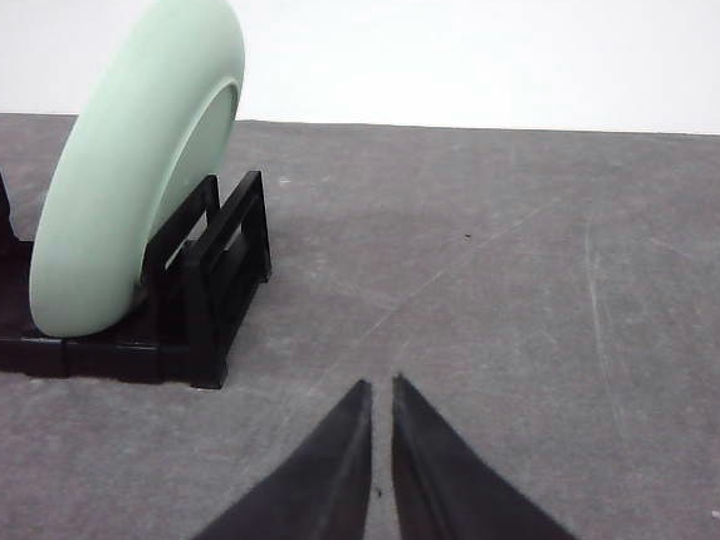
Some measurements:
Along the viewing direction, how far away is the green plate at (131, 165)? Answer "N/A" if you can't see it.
About 22.8 centimetres
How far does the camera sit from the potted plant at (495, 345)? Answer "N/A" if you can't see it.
N/A
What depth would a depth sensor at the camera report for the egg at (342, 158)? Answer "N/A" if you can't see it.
N/A
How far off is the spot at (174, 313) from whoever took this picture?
About 30.9 centimetres
